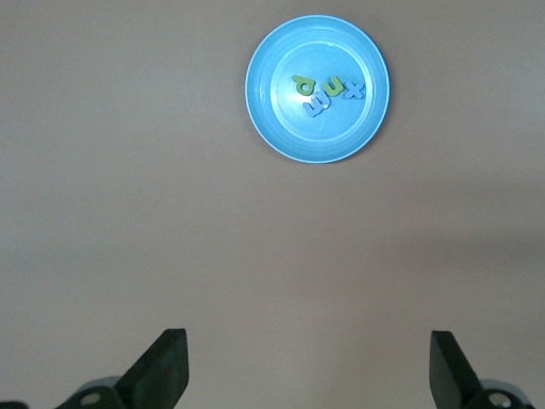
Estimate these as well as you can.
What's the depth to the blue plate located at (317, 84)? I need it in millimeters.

584 mm.

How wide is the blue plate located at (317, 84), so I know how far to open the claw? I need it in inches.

7.9 in.

